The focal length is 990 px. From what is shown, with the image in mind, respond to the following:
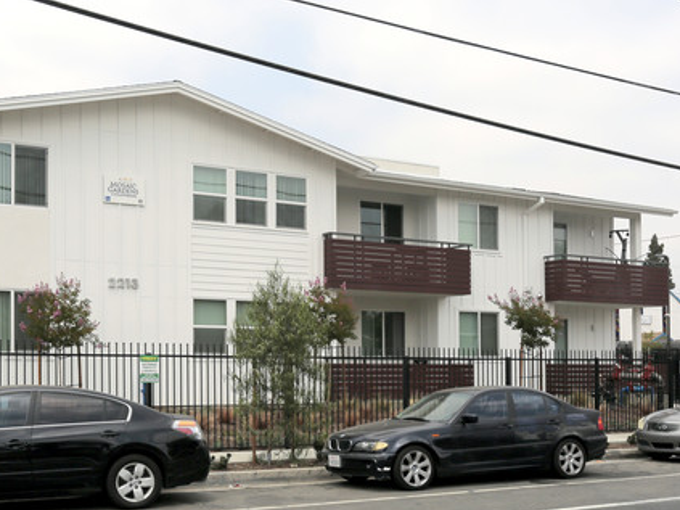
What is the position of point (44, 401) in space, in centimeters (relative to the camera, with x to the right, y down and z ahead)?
(-338, 168, 1116)

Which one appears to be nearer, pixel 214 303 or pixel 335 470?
pixel 335 470

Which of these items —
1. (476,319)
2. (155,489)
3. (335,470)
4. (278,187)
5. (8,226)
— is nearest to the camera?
(155,489)

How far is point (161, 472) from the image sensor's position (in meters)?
11.5

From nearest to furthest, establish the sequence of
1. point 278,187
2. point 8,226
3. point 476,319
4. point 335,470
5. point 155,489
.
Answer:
point 155,489 < point 335,470 < point 8,226 < point 278,187 < point 476,319

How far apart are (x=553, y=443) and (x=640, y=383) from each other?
9873mm

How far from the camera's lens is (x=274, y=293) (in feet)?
50.8

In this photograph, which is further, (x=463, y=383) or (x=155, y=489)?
(x=463, y=383)

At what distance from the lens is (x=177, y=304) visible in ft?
73.6

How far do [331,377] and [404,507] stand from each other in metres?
5.86

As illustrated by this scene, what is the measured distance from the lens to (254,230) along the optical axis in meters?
23.8

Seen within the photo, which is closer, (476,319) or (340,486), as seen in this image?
(340,486)

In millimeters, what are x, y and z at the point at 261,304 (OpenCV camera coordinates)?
(-1233, 780, 15450)

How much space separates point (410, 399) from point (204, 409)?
439 centimetres

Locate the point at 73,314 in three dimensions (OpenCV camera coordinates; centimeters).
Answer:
(-513, 115, 1876)

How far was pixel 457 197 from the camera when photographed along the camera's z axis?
28.6 meters

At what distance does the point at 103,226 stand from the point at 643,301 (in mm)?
17349

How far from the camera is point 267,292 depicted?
50.9 ft

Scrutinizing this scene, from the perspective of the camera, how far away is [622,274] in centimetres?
3064

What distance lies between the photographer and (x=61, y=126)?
69.9 feet

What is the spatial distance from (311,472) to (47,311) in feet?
21.3

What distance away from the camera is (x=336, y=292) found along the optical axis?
24.6 metres

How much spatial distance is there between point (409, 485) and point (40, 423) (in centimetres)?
493
